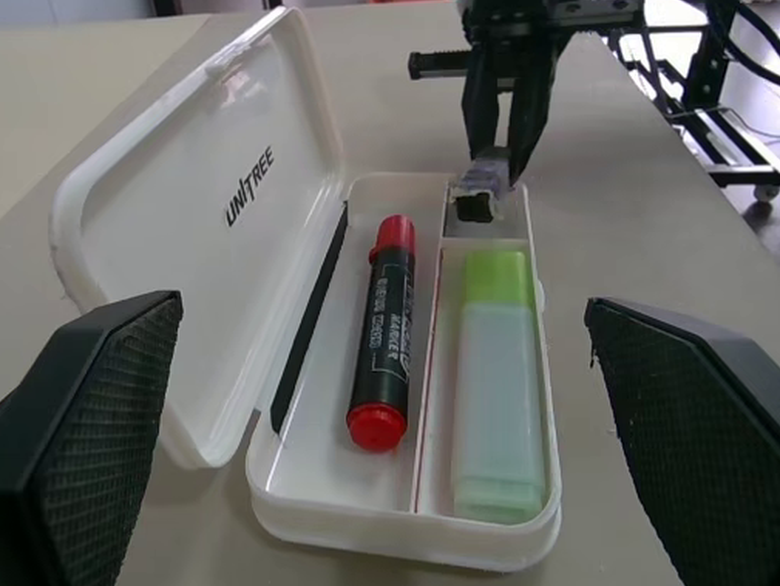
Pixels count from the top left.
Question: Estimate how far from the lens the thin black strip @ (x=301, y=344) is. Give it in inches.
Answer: It's 8.8in away.

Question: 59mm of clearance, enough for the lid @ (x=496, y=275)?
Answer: Yes

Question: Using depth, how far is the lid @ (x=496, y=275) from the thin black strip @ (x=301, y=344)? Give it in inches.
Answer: Close to 3.2in.

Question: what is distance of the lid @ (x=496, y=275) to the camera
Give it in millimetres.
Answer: The camera is 240mm from the lid @ (x=496, y=275).

